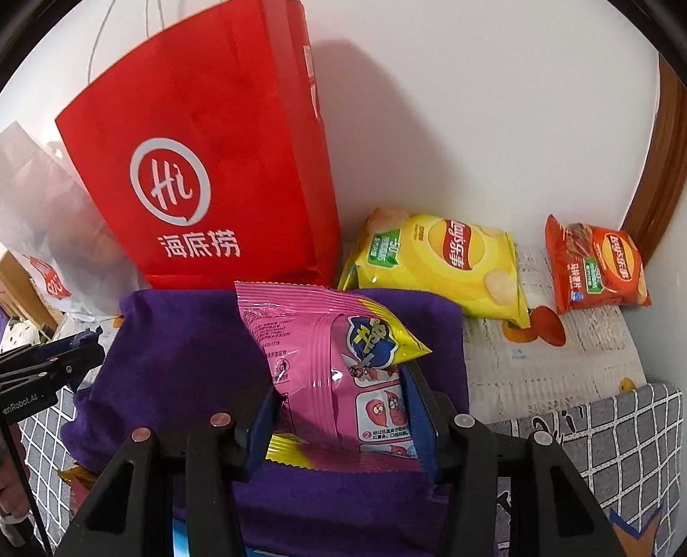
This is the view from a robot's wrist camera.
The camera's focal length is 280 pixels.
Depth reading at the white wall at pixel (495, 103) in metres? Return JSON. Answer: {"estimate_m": 0.210}
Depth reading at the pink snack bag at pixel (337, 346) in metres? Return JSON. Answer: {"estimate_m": 0.096}
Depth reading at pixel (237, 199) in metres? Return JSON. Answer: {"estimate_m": 0.187}
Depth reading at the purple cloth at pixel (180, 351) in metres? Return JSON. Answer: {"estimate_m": 0.242}
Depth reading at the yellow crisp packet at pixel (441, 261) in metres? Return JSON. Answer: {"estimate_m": 0.250}
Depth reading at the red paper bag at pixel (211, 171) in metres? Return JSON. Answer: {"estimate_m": 0.171}
